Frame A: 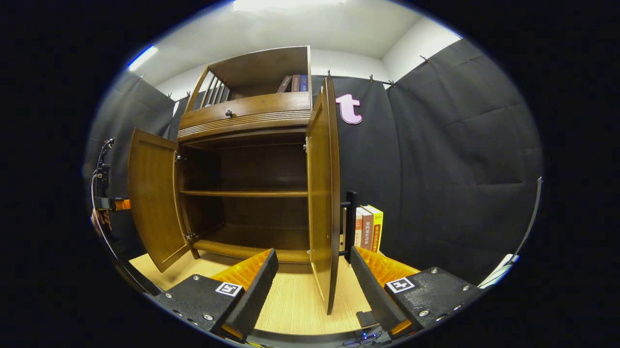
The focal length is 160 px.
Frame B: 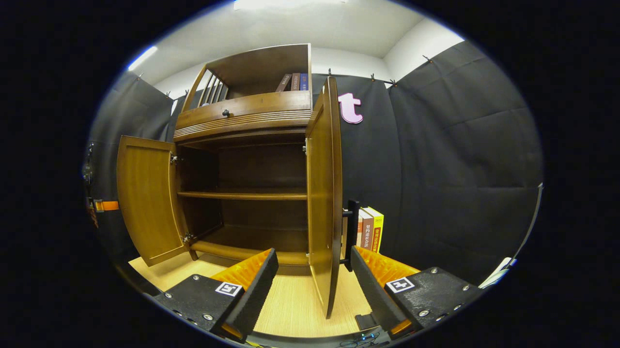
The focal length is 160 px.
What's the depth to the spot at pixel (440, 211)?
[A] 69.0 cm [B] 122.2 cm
A

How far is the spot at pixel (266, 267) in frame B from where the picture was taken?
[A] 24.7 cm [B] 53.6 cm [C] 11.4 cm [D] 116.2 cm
C

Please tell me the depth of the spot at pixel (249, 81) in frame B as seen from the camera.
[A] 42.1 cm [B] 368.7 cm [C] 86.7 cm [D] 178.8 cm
C

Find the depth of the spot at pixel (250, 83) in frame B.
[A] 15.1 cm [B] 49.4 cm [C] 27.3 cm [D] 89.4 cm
D

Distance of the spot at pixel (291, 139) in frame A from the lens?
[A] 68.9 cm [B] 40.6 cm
A

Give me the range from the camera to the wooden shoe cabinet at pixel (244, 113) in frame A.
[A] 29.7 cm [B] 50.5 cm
B

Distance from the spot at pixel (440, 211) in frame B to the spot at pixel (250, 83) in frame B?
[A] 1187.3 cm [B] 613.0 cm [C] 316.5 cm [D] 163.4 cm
D

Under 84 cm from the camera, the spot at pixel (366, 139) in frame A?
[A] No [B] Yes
A

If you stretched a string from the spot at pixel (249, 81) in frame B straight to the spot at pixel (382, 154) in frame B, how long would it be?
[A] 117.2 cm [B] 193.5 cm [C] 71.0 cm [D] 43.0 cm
A

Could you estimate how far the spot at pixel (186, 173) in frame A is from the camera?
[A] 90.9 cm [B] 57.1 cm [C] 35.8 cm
B

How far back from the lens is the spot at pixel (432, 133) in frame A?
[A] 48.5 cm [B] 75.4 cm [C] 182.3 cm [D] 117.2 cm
B

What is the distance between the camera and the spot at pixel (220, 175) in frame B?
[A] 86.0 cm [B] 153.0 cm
A

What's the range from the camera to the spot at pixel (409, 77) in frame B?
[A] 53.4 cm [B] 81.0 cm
B

